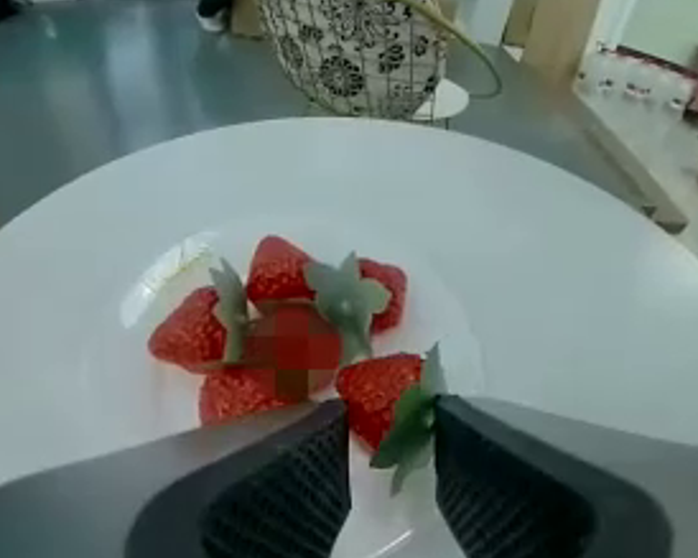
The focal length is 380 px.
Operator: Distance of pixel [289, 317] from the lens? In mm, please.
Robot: around 136 mm
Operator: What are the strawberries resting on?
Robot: A white plate
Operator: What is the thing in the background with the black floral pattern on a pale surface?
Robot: A chair, or part of one
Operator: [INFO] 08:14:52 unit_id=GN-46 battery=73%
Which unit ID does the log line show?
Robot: GN-46
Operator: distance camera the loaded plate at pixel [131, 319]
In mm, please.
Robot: around 162 mm
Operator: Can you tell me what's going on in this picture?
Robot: A gripper with dark jaws is reaching toward several red strawberries with green leaves on a white plate, with a patterned chair in the background.
